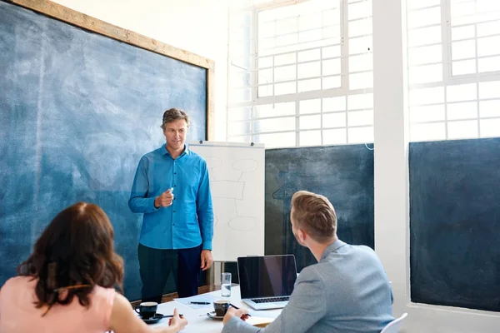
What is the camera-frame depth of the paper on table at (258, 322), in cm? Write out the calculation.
Opposite edges: (245, 320), (270, 322)
True span parallel to the image plane ≈ 10.8 cm
Span in the image = sqrt((270 - 245)^2 + (322 - 320)^2) = 25 px
Focal length ≈ 450 px
Depth = focal length * true span / span in the image = 450 * 10.8 / 25 = 194.4 cm
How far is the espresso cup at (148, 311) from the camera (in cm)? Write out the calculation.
Opposite edges: (137, 308), (157, 308)
True span parallel to the image plane ≈ 8.4 cm
Span in the image = 157 - 137 = 20 px
Depth = focal length * true span / span in the image = 450 * 8.4 / 20 = 189.0 cm
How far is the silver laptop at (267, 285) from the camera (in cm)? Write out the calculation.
Opposite edges: (238, 276), (297, 276)
True span parallel to the image plane ≈ 30.9 cm
Span in the image = 297 - 238 = 59 px
Depth = focal length * true span / span in the image = 450 * 30.9 / 59 = 235.7 cm
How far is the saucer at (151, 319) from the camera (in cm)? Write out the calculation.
Opposite edges: (143, 321), (164, 316)
True span parallel to the image plane ≈ 8.9 cm
Span in the image = sqrt((164 - 143)^2 + (321 - 316)^2) = 22 px
Depth = focal length * true span / span in the image = 450 * 8.9 / 22 = 182.0 cm
